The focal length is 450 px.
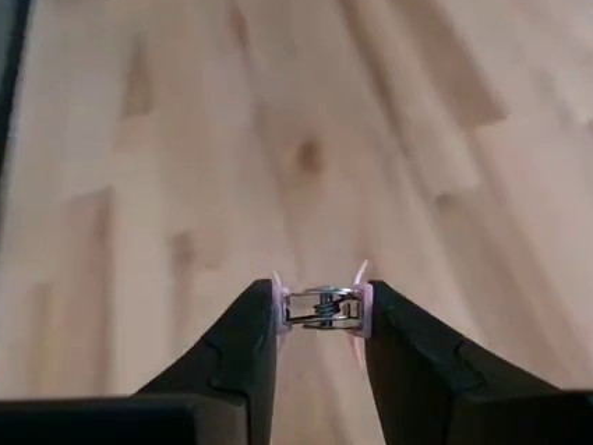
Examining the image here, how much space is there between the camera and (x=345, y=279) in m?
0.289

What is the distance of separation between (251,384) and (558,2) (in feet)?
1.485

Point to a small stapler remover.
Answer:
(318, 304)

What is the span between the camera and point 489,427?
0.053 m

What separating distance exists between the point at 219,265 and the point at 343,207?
0.094 meters

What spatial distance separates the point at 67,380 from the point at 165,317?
7.0 cm

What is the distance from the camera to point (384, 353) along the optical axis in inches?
3.40

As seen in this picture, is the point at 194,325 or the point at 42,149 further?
the point at 42,149

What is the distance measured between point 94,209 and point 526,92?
0.342 meters

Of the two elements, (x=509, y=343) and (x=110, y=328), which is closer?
(x=509, y=343)

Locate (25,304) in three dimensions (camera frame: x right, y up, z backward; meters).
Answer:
(-0.188, -0.057, -0.307)

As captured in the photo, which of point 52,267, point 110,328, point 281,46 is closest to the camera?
point 110,328

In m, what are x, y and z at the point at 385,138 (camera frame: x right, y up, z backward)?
(0.067, 0.063, -0.341)

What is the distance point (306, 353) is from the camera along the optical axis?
26.9cm

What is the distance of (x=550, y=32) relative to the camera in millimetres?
375

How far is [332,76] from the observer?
380 millimetres

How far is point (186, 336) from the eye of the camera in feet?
0.928

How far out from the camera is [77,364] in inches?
11.09
